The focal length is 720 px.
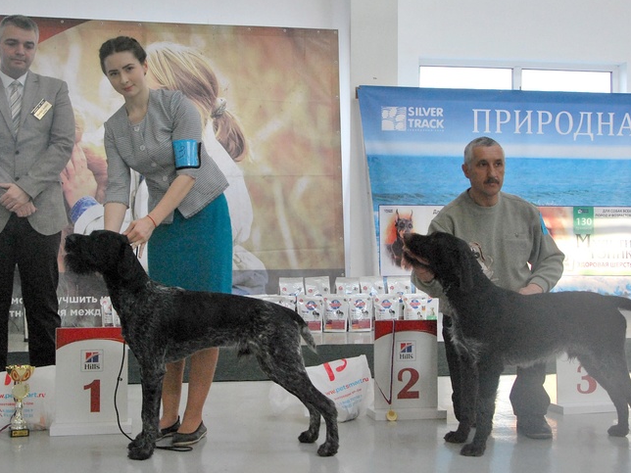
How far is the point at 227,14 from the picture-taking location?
259 inches

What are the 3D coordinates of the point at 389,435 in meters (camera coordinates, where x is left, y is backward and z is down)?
(-0.30, -2.92, 0.81)

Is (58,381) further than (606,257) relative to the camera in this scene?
No

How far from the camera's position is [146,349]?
2551 mm

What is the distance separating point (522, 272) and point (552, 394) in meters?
1.08

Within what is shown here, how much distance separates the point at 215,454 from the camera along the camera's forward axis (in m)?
2.63

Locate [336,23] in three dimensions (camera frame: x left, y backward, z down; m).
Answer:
(-0.19, -6.44, -1.92)

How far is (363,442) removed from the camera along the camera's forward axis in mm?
2806

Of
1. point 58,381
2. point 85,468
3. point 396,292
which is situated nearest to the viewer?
point 85,468

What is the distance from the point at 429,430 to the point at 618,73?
5.86 meters

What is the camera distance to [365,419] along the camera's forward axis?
322cm

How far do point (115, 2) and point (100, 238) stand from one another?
4586mm

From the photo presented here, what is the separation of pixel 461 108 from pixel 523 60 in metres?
1.74

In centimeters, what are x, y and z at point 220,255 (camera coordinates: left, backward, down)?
(38, -284, 7)

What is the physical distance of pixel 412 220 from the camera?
5.84 metres

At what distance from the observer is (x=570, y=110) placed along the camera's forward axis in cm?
627

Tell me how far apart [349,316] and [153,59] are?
260 cm

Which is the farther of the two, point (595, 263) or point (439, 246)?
point (595, 263)

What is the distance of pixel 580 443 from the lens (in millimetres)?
2808

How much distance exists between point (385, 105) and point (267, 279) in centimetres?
172

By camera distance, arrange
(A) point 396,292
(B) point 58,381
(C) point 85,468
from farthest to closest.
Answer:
(A) point 396,292 > (B) point 58,381 > (C) point 85,468

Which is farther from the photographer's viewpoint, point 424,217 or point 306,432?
point 424,217

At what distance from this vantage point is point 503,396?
3753 millimetres
